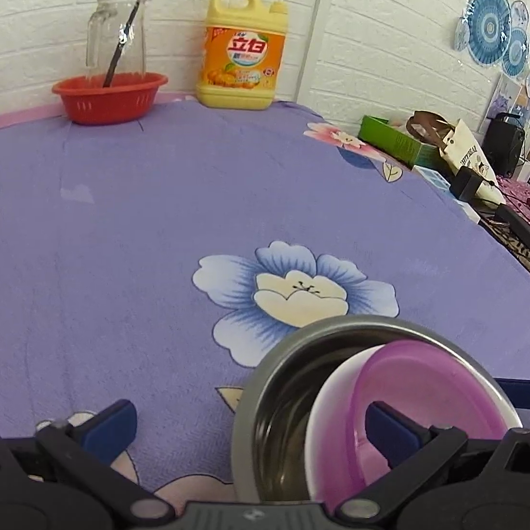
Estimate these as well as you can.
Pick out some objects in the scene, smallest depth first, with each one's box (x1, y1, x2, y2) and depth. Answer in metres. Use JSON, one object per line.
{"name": "white plate", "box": [304, 345, 522, 501], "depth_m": 0.123}
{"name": "metal bowl", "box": [231, 316, 517, 503], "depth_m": 0.146}
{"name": "pink plastic bowl", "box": [305, 340, 521, 510], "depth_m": 0.147}
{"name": "red plastic basket", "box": [53, 73, 168, 125], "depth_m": 0.417}
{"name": "white tote bag", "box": [407, 111, 505, 205], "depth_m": 0.754}
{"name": "green box", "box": [358, 116, 448, 172], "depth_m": 0.814}

